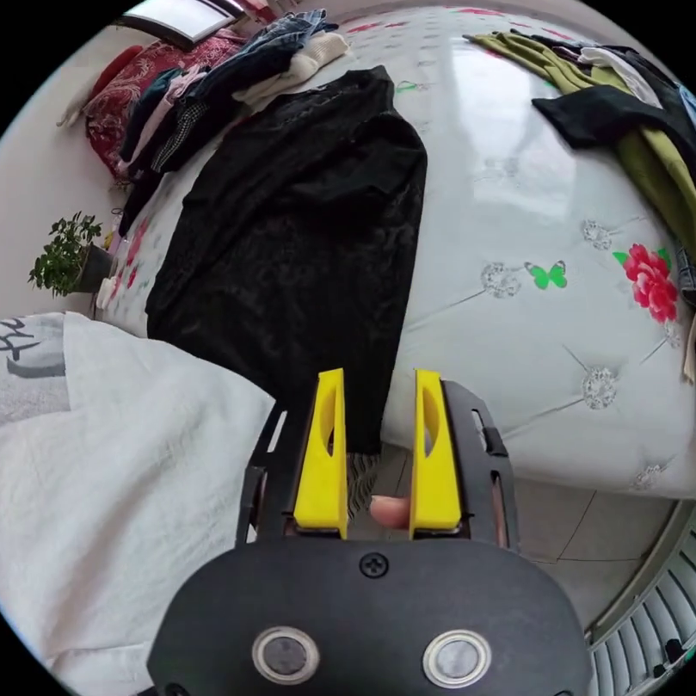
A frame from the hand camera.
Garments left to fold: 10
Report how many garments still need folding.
There are 10 garments left to fold.
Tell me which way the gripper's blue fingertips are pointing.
They're yellow, and point away from the camera.
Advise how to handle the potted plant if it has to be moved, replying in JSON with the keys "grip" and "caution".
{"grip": "hold the pot by its sides, not the stems or leaves", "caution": "keep it upright so soil does not spill"}
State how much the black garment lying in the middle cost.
I can't tell what the garment cost from a photo.
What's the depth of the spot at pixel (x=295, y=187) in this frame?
263 mm
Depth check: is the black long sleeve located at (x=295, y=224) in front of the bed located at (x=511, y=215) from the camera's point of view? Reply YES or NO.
NO
